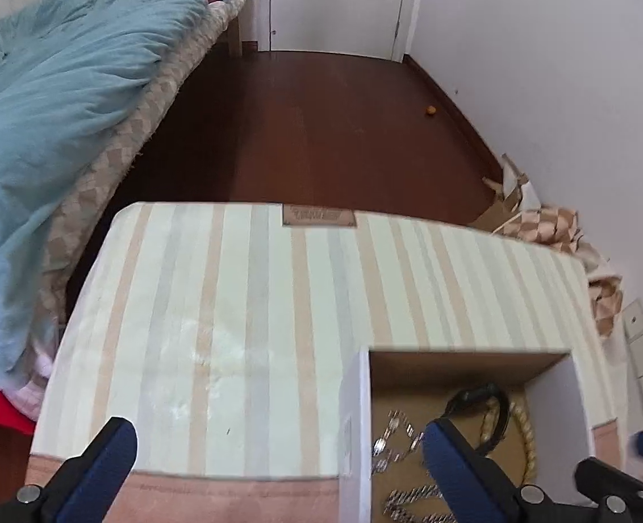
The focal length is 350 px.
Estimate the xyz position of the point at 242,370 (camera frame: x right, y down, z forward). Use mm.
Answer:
(-60, 82, 250)

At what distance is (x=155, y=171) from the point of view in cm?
108.7

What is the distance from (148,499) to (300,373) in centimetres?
15.0

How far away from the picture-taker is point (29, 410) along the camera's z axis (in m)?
0.286

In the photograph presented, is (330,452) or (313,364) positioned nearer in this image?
(330,452)

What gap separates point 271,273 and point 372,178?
0.936 meters

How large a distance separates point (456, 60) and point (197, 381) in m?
1.846

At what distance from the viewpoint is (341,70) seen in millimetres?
1836

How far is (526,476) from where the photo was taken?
0.697 ft

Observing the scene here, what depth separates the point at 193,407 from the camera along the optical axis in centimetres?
22.7

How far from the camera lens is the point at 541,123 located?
954mm

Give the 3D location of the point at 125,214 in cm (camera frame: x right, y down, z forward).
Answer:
(-21.2, -5.9, 34.0)

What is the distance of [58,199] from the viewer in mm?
299

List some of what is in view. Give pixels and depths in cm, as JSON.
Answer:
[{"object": "table", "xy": [218, 302], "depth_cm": 28.5}]

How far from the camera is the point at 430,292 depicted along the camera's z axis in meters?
0.319

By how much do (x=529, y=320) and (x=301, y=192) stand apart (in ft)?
2.800

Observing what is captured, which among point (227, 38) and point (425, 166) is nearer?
point (425, 166)

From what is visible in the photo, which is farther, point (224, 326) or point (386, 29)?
point (386, 29)
